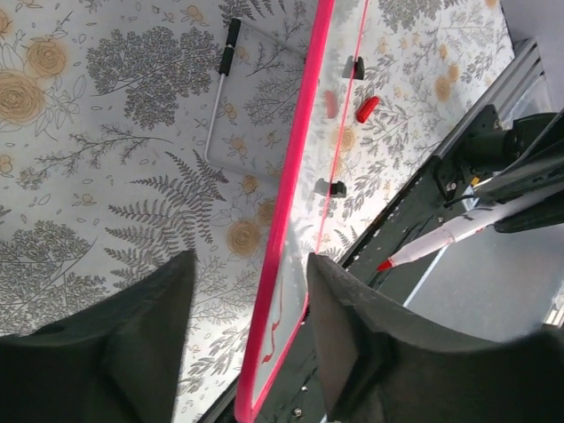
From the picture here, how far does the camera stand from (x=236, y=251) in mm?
398

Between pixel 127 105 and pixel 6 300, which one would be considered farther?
pixel 127 105

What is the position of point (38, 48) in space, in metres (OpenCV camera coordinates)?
(-0.192, -0.129, 0.287)

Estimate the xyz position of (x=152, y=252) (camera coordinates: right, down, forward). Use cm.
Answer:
(-12.1, 3.8, 34.7)

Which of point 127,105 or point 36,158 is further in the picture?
point 127,105

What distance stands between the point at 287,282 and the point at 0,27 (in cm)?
29.2

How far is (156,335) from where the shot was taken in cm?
8.9

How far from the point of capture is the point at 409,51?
55.2 centimetres

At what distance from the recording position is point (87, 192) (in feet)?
1.02

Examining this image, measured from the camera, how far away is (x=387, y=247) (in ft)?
1.77

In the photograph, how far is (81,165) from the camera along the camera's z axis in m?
0.31

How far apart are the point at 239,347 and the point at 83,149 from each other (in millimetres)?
252

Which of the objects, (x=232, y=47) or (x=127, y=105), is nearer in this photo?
(x=127, y=105)

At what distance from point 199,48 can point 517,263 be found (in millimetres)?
719

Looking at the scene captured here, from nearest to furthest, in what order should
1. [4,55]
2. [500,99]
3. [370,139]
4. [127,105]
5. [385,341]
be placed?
[385,341] < [4,55] < [127,105] < [370,139] < [500,99]

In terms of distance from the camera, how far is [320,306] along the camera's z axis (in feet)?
0.38

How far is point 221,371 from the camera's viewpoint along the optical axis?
1.295 feet

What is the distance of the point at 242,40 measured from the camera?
0.39m

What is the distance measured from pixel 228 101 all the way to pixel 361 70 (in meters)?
0.18

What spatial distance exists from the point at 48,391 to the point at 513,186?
7.12 inches

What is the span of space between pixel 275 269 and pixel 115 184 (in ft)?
0.79

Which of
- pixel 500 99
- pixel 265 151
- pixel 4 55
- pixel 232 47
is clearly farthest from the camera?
pixel 500 99

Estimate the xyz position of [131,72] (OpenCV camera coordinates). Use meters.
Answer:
(-0.134, -0.123, 0.329)
